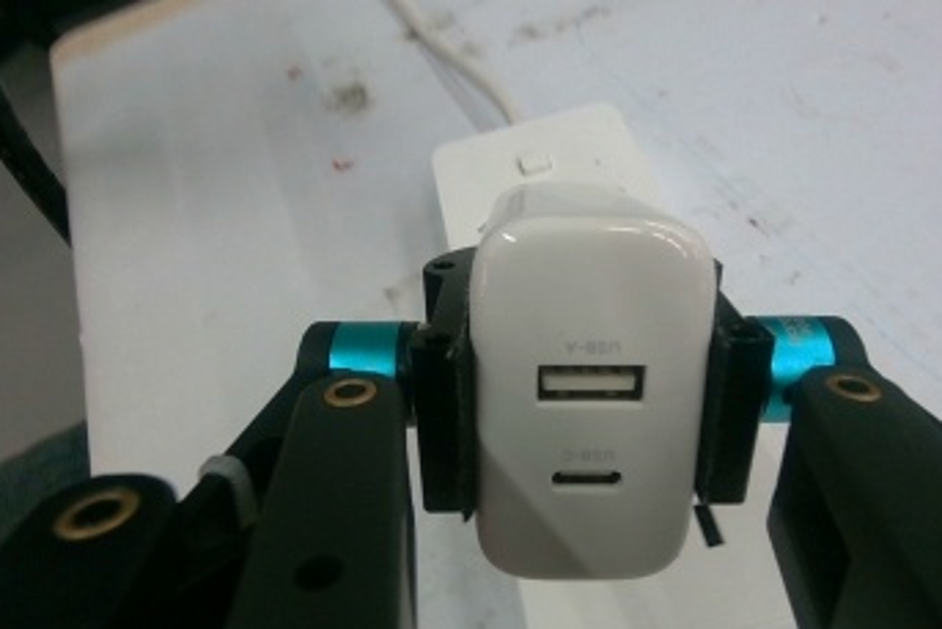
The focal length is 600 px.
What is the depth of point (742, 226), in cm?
25.9
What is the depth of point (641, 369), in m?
0.064
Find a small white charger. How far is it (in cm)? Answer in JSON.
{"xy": [591, 413], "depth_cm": 6.4}
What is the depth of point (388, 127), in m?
0.327
